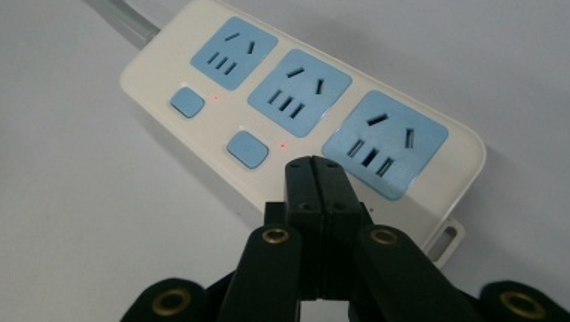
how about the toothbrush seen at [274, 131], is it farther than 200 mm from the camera I can't tell, because I don't see any toothbrush.
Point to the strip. [260, 114]
